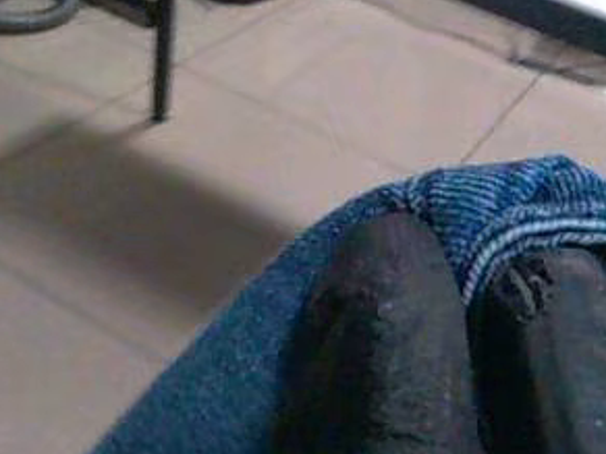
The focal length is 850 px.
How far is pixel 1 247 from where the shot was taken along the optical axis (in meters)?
1.062

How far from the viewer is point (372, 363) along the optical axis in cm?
6.4

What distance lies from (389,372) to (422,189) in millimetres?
32

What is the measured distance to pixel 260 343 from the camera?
0.099m

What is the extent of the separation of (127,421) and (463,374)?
0.187 ft

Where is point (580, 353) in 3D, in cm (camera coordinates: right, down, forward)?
(2.2, 1.0, 6.5)

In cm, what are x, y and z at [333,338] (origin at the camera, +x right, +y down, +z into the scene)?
(0.3, 0.9, 7.0)

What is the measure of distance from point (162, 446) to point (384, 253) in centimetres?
4.2

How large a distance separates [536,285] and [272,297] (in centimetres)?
3.5

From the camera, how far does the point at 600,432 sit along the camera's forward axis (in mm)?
59

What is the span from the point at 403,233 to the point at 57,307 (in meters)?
0.974

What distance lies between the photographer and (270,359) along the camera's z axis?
9.7 centimetres

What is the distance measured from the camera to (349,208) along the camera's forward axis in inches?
3.77

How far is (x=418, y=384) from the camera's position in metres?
0.062

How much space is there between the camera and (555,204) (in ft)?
0.282

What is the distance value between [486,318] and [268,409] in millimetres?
29

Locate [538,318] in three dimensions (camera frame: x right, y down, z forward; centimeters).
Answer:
(2.0, 0.8, 7.1)

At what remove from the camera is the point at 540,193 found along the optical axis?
3.40 inches
